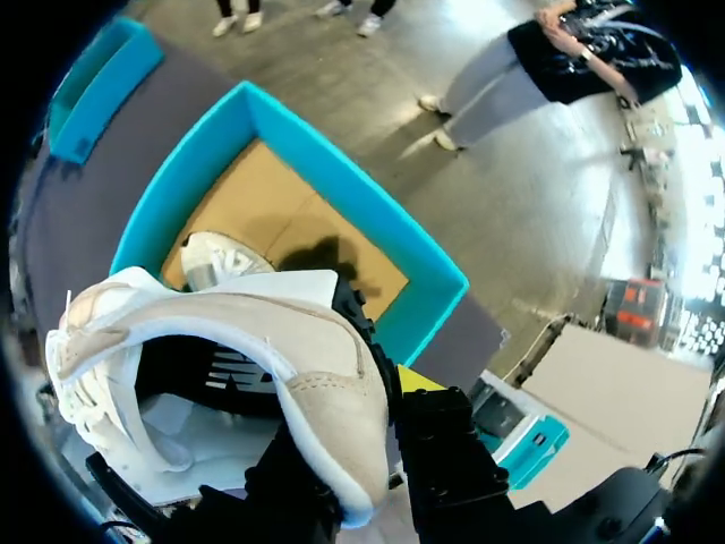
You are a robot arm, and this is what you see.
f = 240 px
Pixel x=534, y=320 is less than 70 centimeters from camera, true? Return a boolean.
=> False
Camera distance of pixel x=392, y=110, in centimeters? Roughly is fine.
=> 111 centimeters
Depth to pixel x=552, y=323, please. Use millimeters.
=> 1841 millimeters
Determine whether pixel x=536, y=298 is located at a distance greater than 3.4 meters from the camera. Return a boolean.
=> False
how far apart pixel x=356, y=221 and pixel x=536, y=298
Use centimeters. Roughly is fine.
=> 195 centimeters
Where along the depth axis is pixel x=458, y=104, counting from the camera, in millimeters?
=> 990 millimeters
